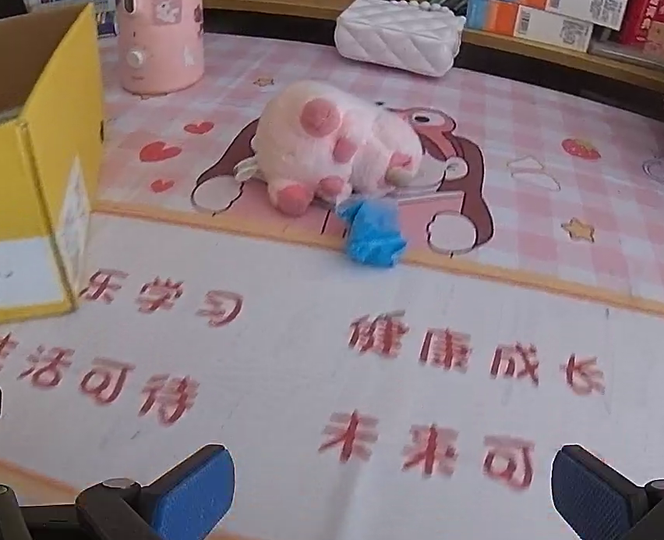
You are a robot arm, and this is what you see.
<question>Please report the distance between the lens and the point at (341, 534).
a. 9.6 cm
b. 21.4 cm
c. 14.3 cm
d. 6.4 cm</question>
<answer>b</answer>
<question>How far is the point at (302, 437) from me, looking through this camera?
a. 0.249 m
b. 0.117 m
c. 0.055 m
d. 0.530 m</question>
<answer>a</answer>
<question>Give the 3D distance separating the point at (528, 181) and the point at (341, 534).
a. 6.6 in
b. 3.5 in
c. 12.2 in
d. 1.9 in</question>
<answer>c</answer>
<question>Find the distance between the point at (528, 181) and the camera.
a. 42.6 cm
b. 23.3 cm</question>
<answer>a</answer>
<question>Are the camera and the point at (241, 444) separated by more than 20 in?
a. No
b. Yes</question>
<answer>a</answer>
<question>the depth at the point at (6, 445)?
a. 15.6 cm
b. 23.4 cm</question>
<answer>b</answer>
